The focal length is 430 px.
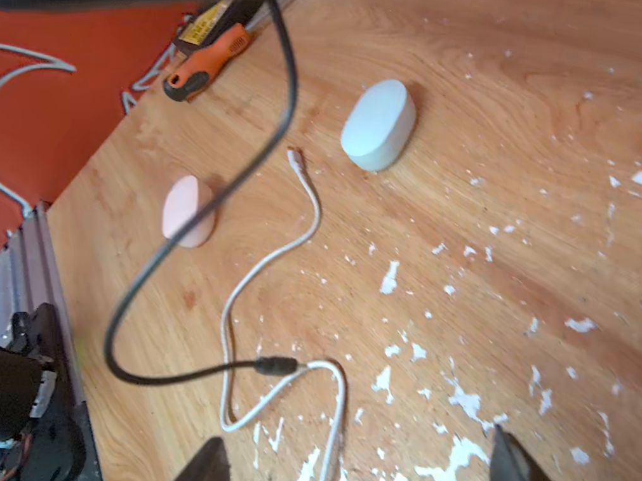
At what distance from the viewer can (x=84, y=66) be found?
1.923 ft

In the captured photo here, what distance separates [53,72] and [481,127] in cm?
55.9

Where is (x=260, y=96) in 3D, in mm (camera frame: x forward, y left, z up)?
(420, 57, 133)

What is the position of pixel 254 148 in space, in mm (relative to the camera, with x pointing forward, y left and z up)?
(388, 57, 78)

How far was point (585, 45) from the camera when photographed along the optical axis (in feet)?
0.774

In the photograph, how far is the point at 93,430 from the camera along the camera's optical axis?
35.2cm

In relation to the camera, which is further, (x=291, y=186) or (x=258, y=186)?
(x=258, y=186)

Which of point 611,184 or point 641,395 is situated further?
point 611,184

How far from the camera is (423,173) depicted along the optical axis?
0.269m

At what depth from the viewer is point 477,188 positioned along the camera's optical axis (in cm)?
24.1

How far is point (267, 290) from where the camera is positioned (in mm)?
306

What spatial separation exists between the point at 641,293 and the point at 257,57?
0.405m

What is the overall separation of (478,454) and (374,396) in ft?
0.190

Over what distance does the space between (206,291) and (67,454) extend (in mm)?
150

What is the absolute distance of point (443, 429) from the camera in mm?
201

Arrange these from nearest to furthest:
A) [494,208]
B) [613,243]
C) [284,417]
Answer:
[613,243] → [494,208] → [284,417]

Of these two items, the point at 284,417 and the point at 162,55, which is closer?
the point at 284,417

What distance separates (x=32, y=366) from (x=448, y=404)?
0.354 m

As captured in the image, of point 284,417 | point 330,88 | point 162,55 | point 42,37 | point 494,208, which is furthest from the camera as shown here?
point 162,55

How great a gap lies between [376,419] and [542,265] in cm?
11.1

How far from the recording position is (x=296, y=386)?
0.850 feet

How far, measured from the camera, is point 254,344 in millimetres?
292

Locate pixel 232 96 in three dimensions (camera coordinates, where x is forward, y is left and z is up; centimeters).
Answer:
(45.2, 9.1, 14.2)
